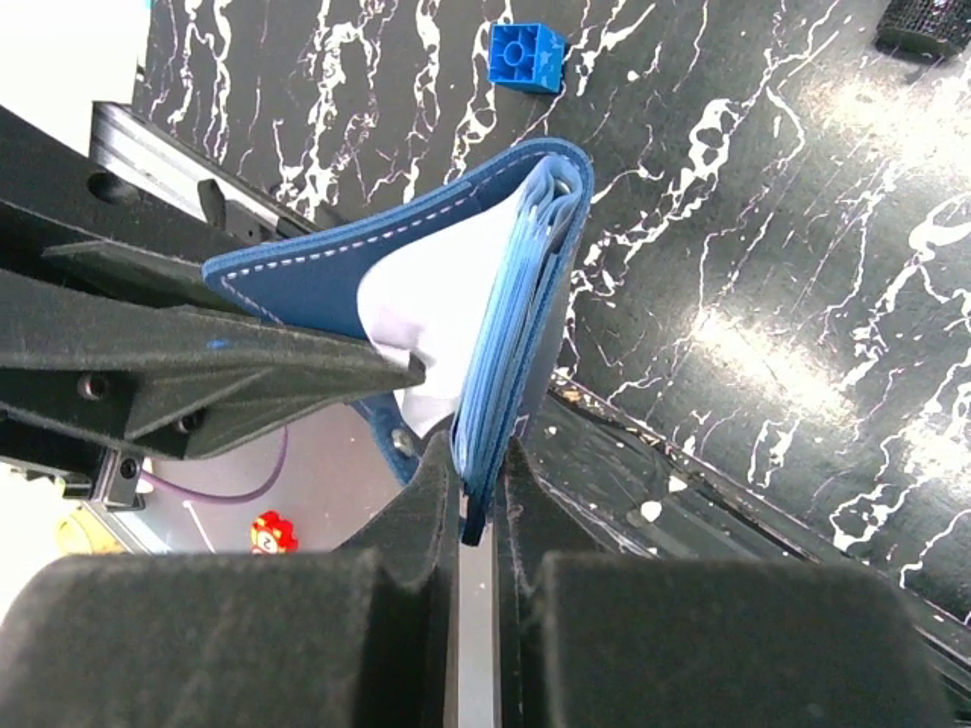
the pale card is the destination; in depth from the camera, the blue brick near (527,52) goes closer
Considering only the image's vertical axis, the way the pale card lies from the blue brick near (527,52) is down.
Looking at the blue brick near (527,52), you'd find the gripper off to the left in this shot.
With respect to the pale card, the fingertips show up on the right side of the frame.
